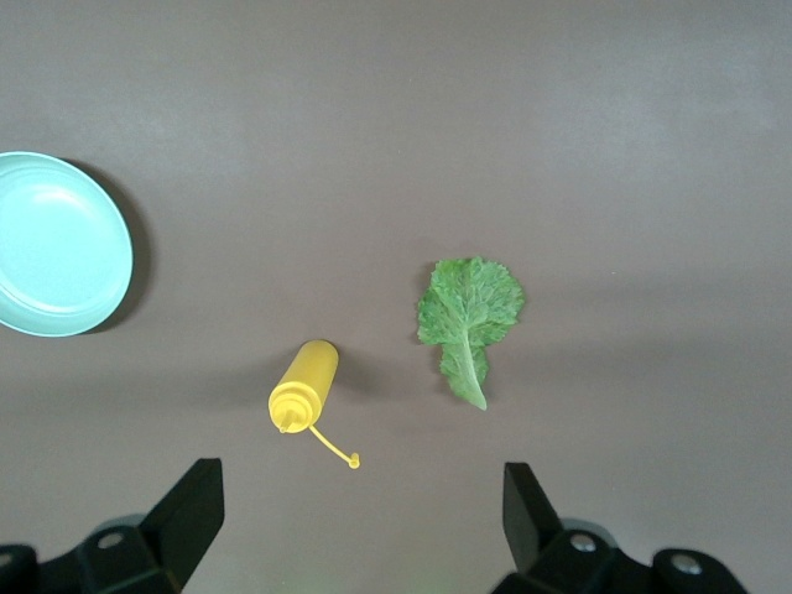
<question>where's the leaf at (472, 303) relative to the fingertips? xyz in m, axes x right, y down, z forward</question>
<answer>(0.092, -0.054, 0.368)</answer>
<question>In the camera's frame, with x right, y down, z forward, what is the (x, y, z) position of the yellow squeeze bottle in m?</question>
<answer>(-0.088, 0.085, 0.419)</answer>
